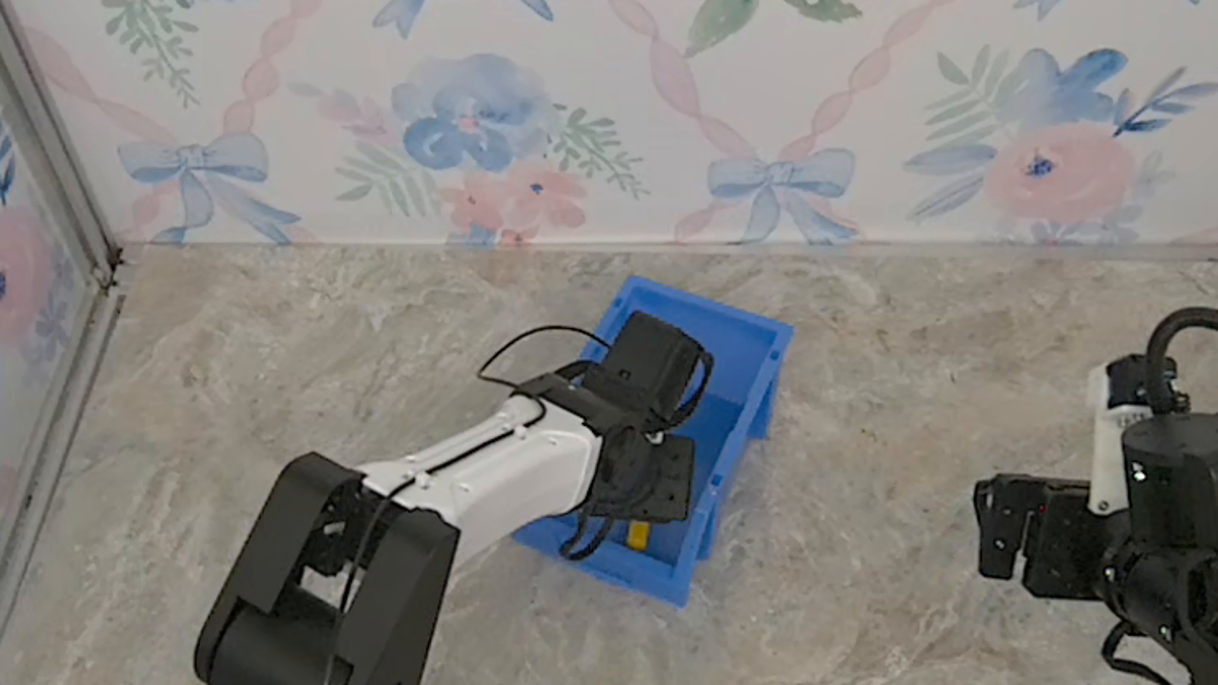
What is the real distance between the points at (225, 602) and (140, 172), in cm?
73.7
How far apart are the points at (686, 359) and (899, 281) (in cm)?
44.3
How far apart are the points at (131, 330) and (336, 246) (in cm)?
21.1
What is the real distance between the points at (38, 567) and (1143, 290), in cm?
103.8
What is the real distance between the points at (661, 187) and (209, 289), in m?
0.456
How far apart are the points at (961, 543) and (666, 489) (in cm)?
27.2
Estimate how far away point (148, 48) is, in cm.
107.9
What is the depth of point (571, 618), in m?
0.975
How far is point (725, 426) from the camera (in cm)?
95.6
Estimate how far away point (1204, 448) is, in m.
0.589
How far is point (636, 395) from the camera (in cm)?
81.5
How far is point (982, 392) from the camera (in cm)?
112.8
